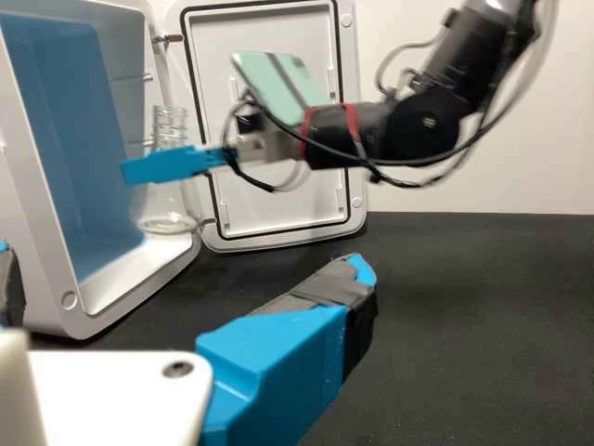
distance from the spot at pixel (292, 278) to the spot at pixel (157, 247)? In cm, please.
Answer: 22.6
What is the true 3D distance from the spot at pixel (417, 411) to the spot at pixel (556, 353)? In cm, please.
Answer: 14.6
Guess how far the spot at pixel (292, 278) is from the lens. In cm, please.
Answer: 55.6
Quick one: the spot at pixel (556, 353) nearer the lens than the spot at pixel (500, 137)?
Answer: Yes.
Let me know the depth of the spot at pixel (157, 247). In cm, please.
Answer: 63.7
Now find how far the spot at pixel (500, 137) is from the spot at pixel (539, 342). In cm, please.
Answer: 40.0
